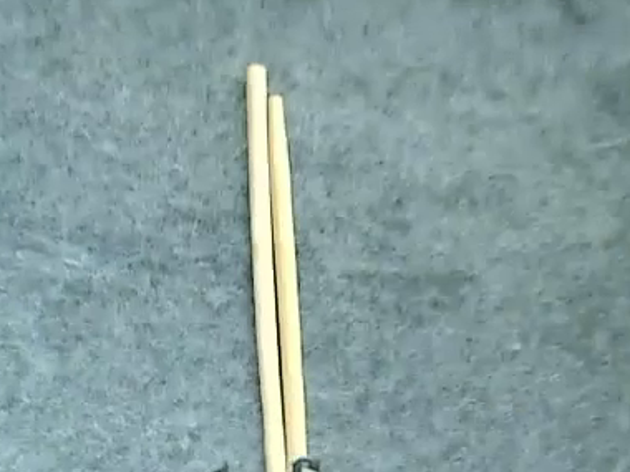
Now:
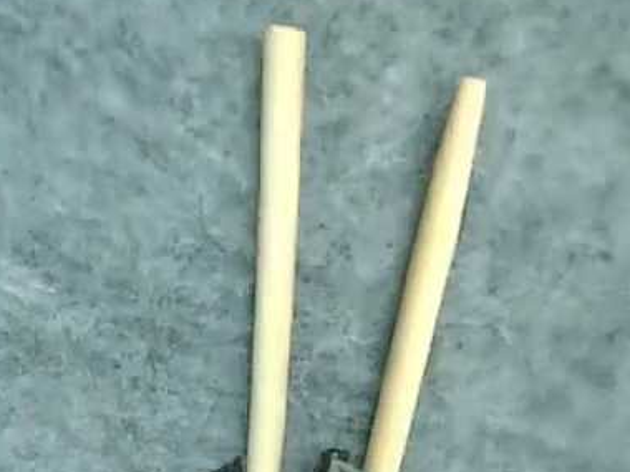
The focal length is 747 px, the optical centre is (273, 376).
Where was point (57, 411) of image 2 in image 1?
[105, 328]
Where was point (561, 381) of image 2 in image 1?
[385, 239]
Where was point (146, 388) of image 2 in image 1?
[153, 301]
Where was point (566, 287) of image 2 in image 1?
[369, 185]
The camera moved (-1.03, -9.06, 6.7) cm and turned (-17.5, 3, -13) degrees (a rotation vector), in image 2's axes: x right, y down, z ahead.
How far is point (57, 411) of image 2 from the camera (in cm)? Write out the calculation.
In image 1: (105, 328)
Lens distortion: small
Without the rotation = (105, 328) rotated by (17.5, -3, 13) degrees = (93, 40)
Disparity in y = 40 − 411 = -371 px
Pixels from centre = 40 − 376 = -336 px
Depth = (focal length × move down − pixels from centre × move ahead) / disparity = (747 × (-9.06) − (-336) × 6.7) / (-371) = (-6767.82 − (-2251.2)) / (-371) = -4516.62 / (-371) = 12.2 cm
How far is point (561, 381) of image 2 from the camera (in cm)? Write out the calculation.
In image 1: (385, 239)
Lens distortion: small
Without the rotation = (385, 239) rotated by (17.5, -3, 13) degrees = (413, 14)
Disparity in y = 14 − 381 = -367 px
Pixels from centre = 14 − 376 = -362 px
Depth = (focal length × move down − pixels from centre × move ahead) / disparity = (747 × (-9.06) − (-362) × 6.7) / (-367) = (-6767.82 − (-2425.4)) / (-367) = -4342.42 / (-367) = 11.8 cm
